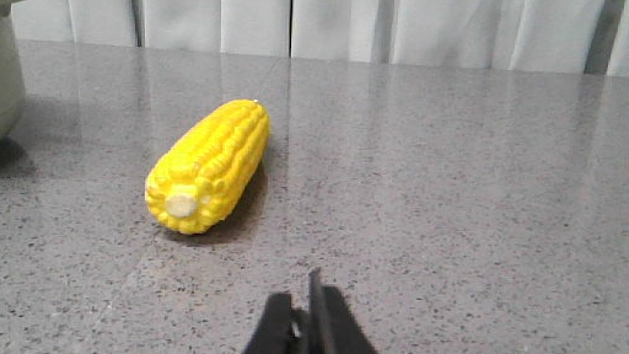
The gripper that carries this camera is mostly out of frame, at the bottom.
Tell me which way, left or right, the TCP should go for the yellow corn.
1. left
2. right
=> 1
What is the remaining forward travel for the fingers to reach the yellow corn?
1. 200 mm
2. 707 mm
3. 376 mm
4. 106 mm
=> 1
